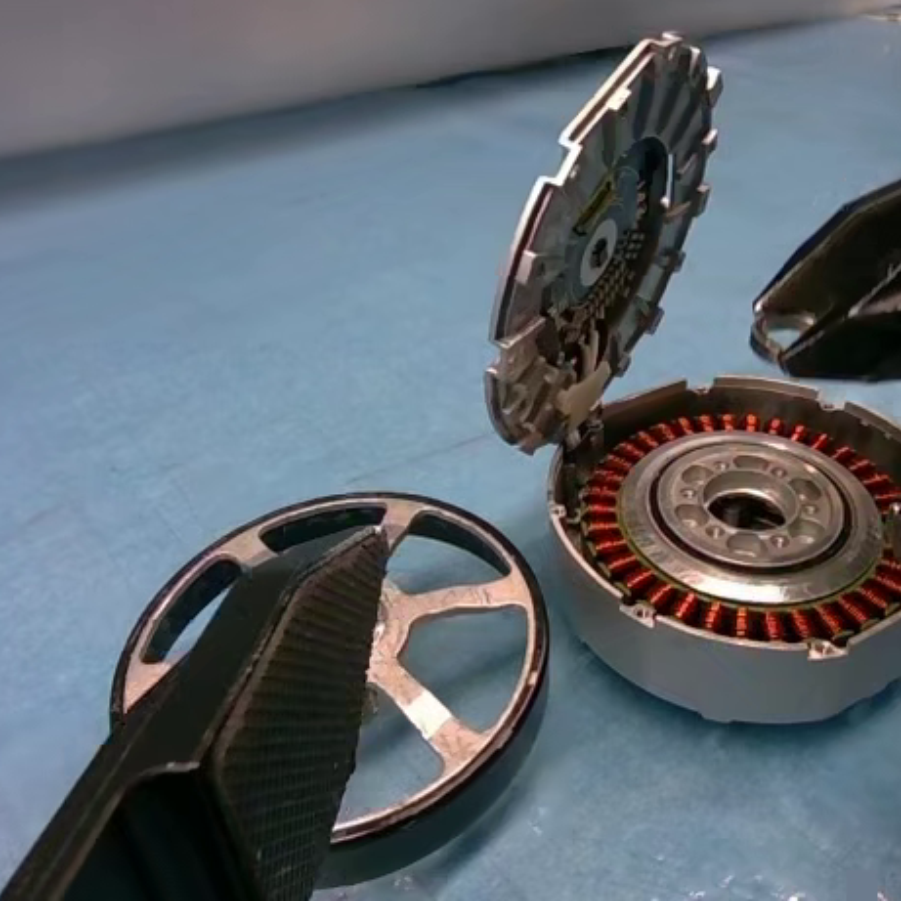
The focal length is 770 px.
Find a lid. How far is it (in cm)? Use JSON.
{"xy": [600, 231], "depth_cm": 13.9}
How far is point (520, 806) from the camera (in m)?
0.145
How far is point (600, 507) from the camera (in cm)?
17.0
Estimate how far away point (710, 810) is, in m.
0.146
